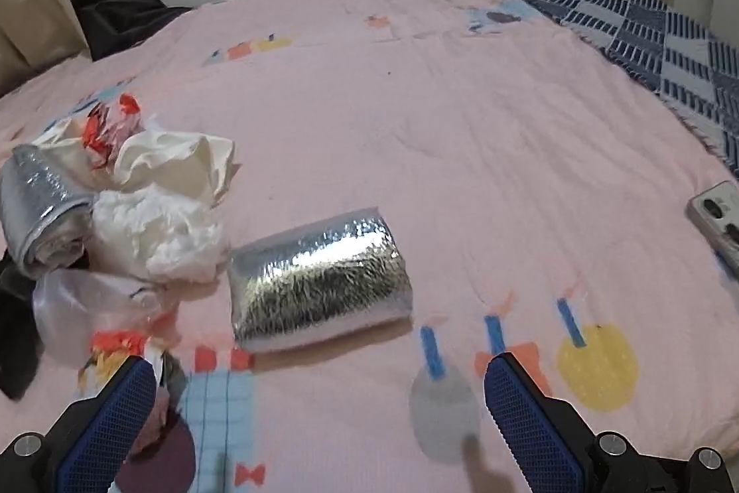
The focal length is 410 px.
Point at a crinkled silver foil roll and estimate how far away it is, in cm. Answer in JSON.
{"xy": [319, 290], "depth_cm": 16.8}
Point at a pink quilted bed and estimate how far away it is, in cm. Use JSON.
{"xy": [455, 148], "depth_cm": 27.6}
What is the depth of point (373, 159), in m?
0.283
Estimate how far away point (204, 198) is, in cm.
28.2
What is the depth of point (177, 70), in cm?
49.9
